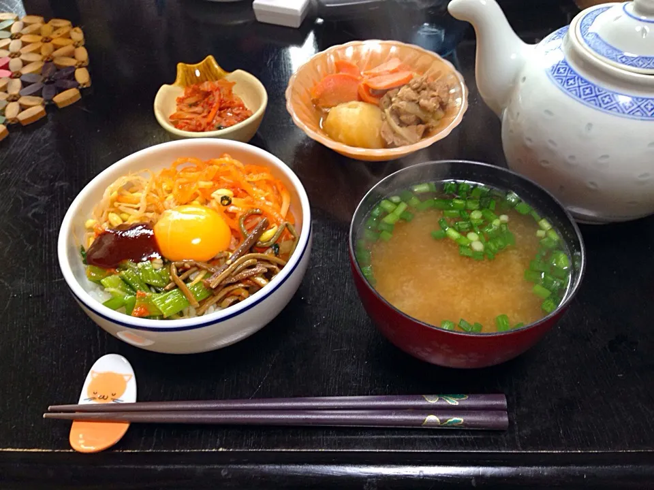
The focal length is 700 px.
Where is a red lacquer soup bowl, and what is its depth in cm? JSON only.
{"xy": [462, 340], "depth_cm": 31.4}
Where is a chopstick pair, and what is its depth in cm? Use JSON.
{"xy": [305, 411], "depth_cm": 34.5}
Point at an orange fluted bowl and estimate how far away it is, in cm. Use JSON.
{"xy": [365, 62], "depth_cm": 52.7}
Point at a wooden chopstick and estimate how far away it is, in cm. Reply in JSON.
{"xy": [305, 419], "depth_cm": 34.3}
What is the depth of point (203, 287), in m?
0.37
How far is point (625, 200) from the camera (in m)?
0.39
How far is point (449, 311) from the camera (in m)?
0.35
